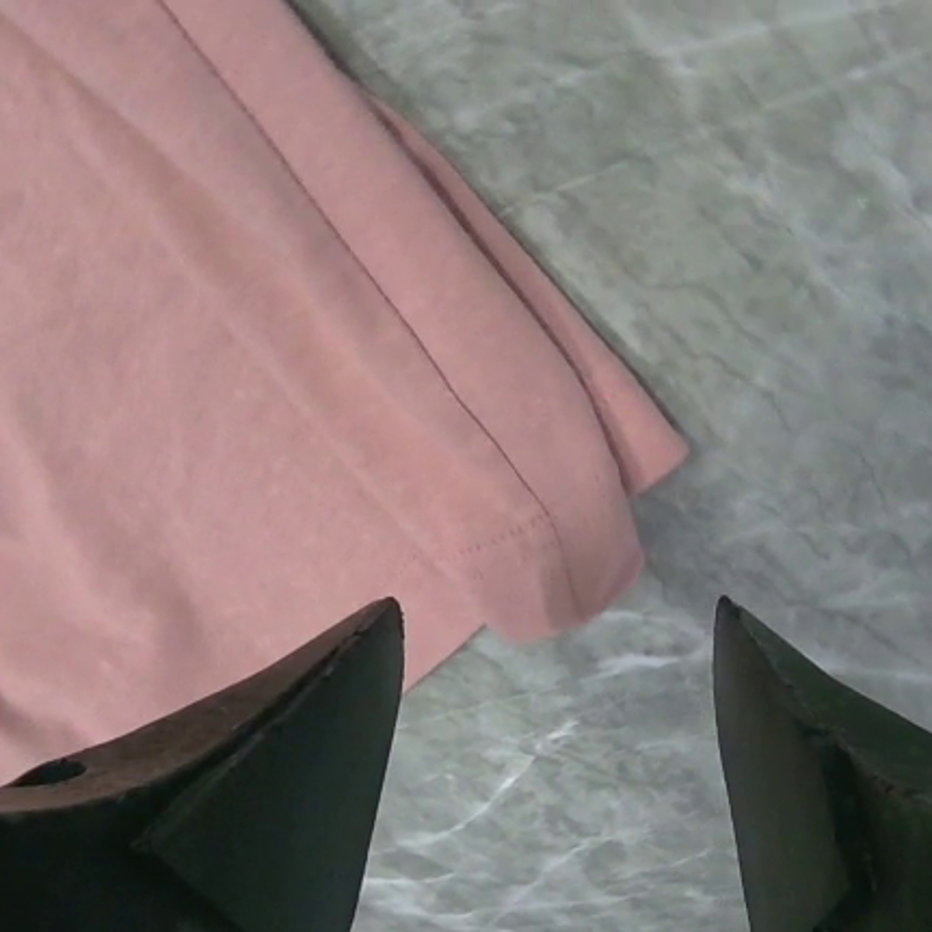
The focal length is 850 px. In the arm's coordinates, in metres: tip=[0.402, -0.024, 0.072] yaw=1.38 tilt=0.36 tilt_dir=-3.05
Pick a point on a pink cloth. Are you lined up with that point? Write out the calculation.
Pink cloth: pixel (228, 379)
Spot straight below the gripper: (583, 493)
Gap right in the image ~ -0.085 m
Gap up in the image ~ 0.019 m
Image right, in the arm's axes = (cos(yaw), sin(yaw)) = (cos(1.38), sin(1.38)) = (0.190, 0.982)
Image up, in the arm's axes = (-sin(yaw), cos(yaw)) = (-0.982, 0.190)
Move = gap right * image right + gap up * image up = -0.085 * (0.190, 0.982) + 0.019 * (-0.982, 0.190) = (-0.035, -0.080) m
New position = tip + move = (0.402, -0.024) + (-0.035, -0.080) = (0.367, -0.104) m
Distance to move = sqrt((-0.035)**2 + (-0.080)**2) = 0.087 m
Lined up (within 0.02 m)? 0.087 >= 0.02, so no
